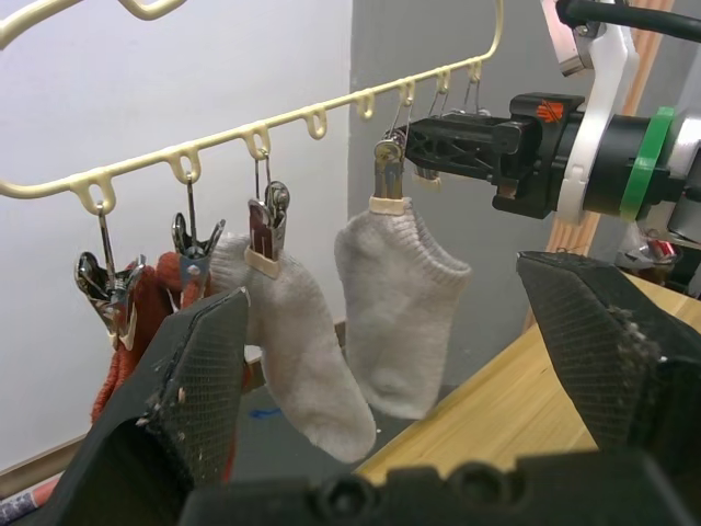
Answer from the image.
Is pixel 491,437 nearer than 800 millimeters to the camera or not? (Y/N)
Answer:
Y
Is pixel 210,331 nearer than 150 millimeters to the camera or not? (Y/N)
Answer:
Y
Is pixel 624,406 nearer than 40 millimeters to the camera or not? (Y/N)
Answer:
N
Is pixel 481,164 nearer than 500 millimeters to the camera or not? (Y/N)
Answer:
Y
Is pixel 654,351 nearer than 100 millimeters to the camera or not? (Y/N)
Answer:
Y
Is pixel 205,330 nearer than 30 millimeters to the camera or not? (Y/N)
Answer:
N
